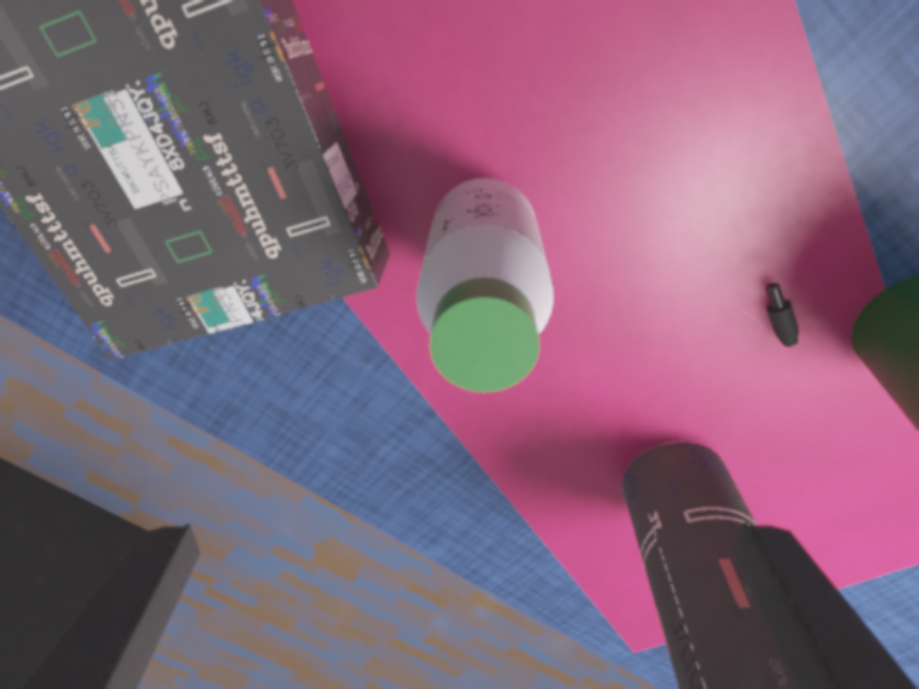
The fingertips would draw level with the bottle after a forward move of 0.077 m.
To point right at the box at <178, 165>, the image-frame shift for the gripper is up.
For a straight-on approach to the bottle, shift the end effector 0.006 m to the right and 0.008 m up.
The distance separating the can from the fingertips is 0.171 m.
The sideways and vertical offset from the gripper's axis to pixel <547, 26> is 0.029 m to the right and 0.066 m up.
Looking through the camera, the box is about 0.193 m away.
